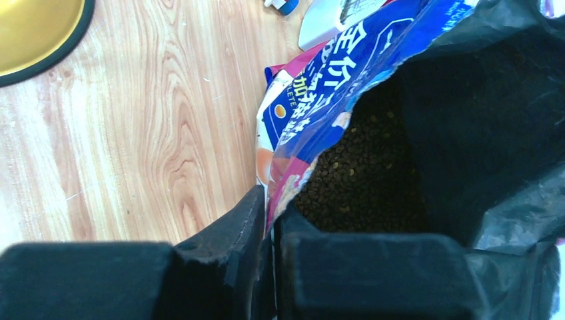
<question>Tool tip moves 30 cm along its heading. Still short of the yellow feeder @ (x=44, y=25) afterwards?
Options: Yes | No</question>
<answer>No</answer>
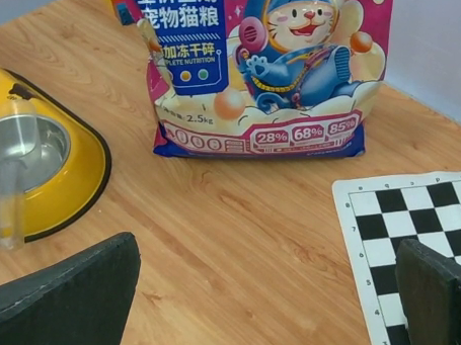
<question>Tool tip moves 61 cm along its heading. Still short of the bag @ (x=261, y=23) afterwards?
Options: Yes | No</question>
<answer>No</answer>
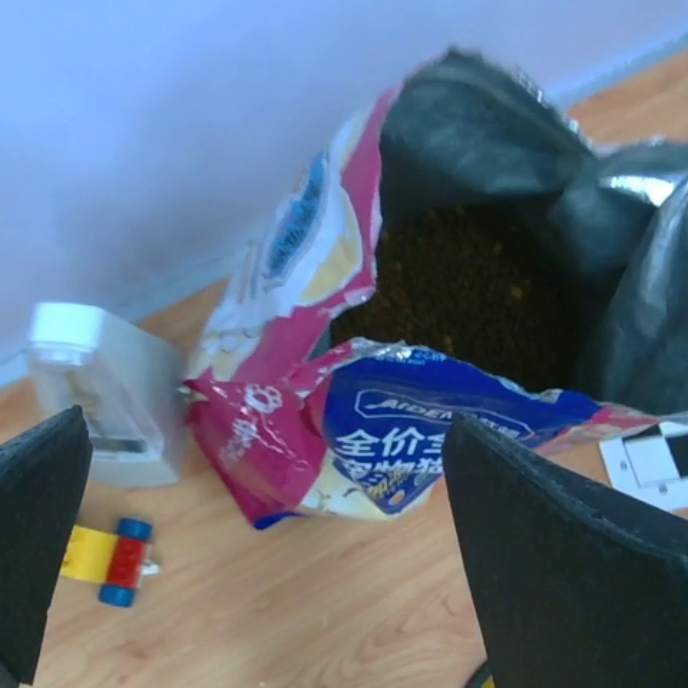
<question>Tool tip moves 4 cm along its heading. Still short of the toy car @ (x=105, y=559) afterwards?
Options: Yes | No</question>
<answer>Yes</answer>
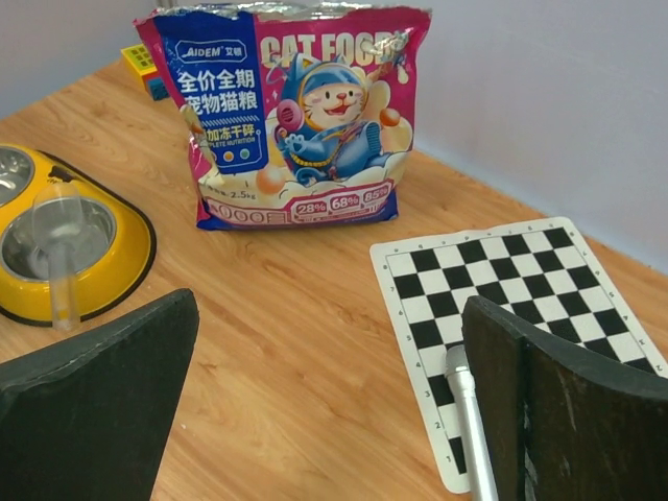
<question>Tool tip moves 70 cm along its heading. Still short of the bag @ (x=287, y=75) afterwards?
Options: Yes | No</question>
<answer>No</answer>
